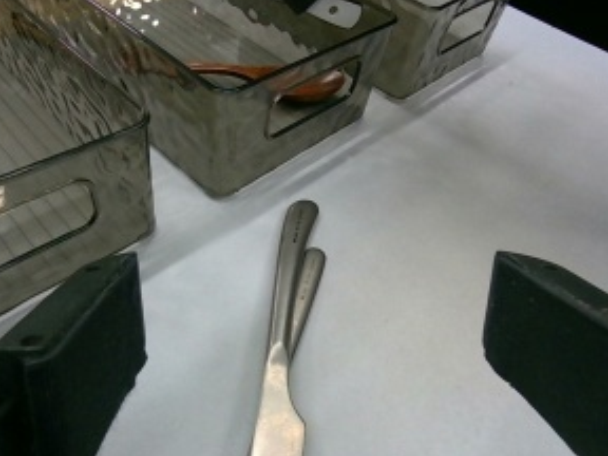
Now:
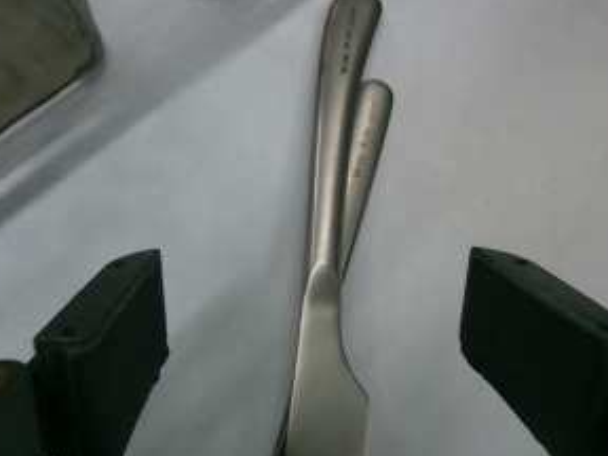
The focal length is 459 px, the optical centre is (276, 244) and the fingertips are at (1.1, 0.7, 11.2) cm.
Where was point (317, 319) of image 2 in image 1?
[274, 375]
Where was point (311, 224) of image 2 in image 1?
[272, 323]
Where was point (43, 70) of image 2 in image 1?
[119, 236]
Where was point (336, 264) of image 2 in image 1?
[287, 346]
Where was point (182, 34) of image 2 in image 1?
[202, 220]
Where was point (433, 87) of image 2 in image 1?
[351, 253]
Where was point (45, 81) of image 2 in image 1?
[119, 241]
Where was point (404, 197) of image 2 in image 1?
[333, 313]
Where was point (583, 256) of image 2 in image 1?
[453, 354]
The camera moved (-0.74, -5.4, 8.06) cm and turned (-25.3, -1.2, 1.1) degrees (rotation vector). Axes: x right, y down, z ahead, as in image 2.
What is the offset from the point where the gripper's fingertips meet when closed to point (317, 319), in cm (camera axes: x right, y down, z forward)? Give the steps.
Match in image 1: (274, 375)
Lens distortion: small
With the camera's turn undone = (274, 375) rotated by (25.3, 1.2, -1.1) degrees = (284, 168)
Shift in y = 168 − 319 = -151 px
Pixels from centre = 168 − 244 = -76 px
Depth = (focal length × move down − pixels from centre × move ahead) ÷ shift = (459 × (-5.4) − (-76) × 8.06) ÷ (-151) = (-2478.6 − (-612.56)) ÷ (-151) = -1866.04 ÷ (-151) = 12.4 cm
Right of the camera = (x − centre x) × depth ÷ focal length = (317 − 276) × 12.4 ÷ 459 = 1.1 cm
Down from the camera = (y − centre y) × depth ÷ focal length = (319 − 244) × 12.4 ÷ 459 = 2.0 cm
Offset = (right, down, depth) − fingertips = (1.1, 2.0, 12.4) − (1.1, 0.7, 11.2) = (0.0, 1.3, 1.2) cm
Between the fingers? maybe
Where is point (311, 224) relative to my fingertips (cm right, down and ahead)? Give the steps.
Match in image 1: (272, 323)
Lens distortion: small
With the camera's turn undone = (272, 323) rotated by (25.3, 1.2, -1.1) degrees = (281, 116)
Shift in y = 116 − 224 = -108 px
Pixels from centre = 116 − 244 = -128 px
Depth = (focal length × move down − pixels from centre × move ahead) ÷ shift = (459 × (-5.4) − (-128) × 8.06) ÷ (-108) = (-2478.6 − (-1031.68)) ÷ (-108) = -1446.92 ÷ (-108) = 13.4 cm
Right of the camera = (x − centre x) × depth ÷ focal length = (311 − 276) × 13.4 ÷ 459 = 1.0 cm
Down from the camera = (y − centre y) × depth ÷ focal length = (224 − 244) × 13.4 ÷ 459 = -0.6 cm
Offset = (right, down, depth) − fingertips = (1.0, -0.6, 13.4) − (1.1, 0.7, 11.2) = (-0.1, -1.3, 2.2) cm
Between the fingers? no
